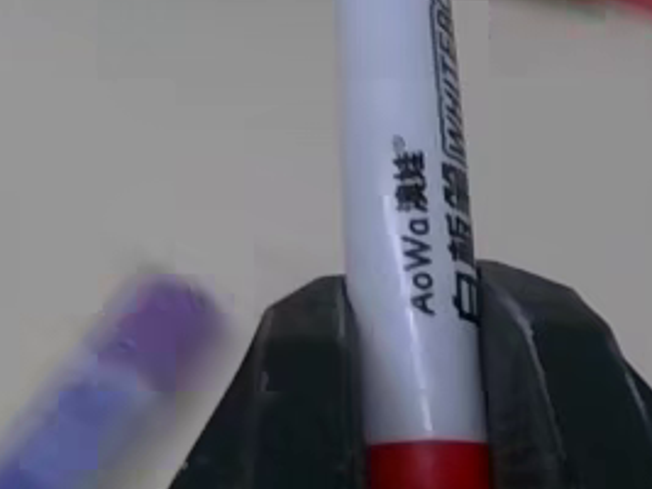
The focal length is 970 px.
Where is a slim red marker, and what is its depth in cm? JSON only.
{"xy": [406, 152], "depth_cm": 10.2}
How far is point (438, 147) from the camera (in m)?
0.103
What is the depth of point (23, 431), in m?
0.250
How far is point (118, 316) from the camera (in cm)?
28.8
